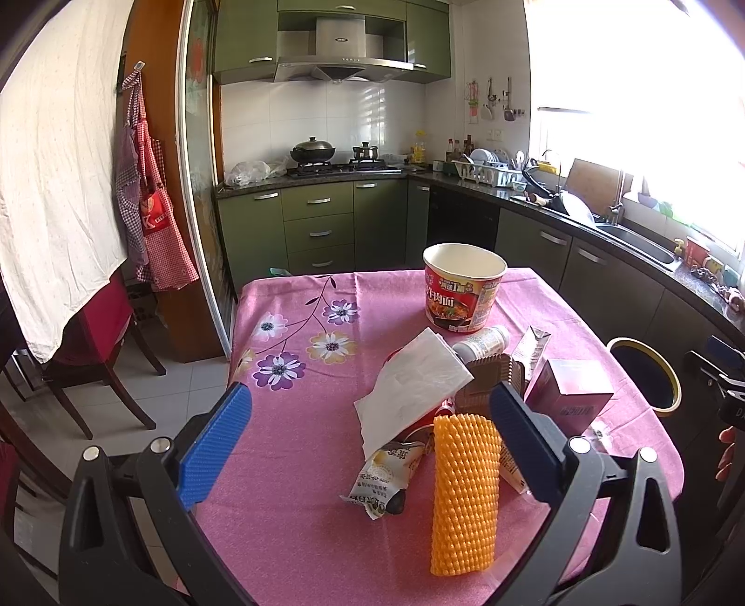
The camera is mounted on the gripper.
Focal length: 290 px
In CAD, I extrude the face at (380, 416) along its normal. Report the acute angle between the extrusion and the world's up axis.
55 degrees
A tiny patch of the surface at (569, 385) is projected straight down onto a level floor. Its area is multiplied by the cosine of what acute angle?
4 degrees
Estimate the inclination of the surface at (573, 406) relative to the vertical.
2 degrees
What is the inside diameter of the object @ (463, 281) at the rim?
0.124 meters
